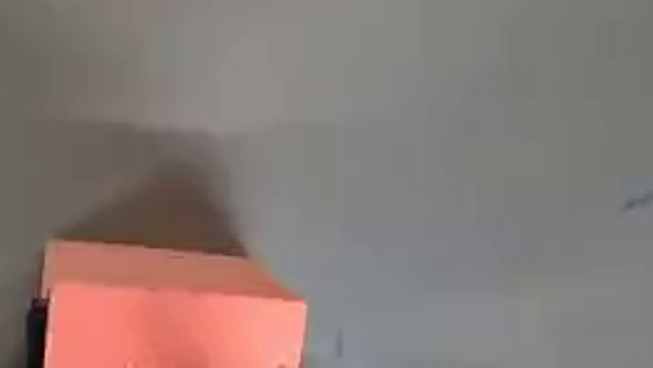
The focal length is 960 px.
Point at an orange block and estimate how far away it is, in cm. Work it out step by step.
Location: (137, 314)
Edges: (48, 313), (306, 313)
Apparent size = 306 - 48 = 258 px
True size: about 5.7 cm
Depth = focal length * true size / apparent size = 960 * 5.7 / 258 = 21.2 cm
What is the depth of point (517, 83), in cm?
28.4
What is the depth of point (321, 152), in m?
0.280
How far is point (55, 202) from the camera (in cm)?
27.2
